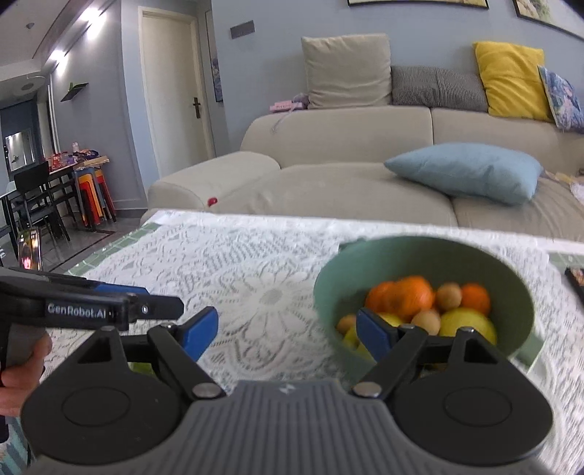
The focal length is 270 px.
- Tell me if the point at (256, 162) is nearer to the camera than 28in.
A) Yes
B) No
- B) No
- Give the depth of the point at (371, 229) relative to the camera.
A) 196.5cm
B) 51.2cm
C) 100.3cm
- B) 51.2cm
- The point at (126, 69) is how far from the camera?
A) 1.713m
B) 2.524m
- A) 1.713m
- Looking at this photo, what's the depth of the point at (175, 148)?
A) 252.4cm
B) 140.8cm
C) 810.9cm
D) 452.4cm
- A) 252.4cm
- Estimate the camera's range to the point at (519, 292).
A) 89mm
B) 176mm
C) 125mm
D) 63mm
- B) 176mm
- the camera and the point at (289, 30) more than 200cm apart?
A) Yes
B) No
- B) No
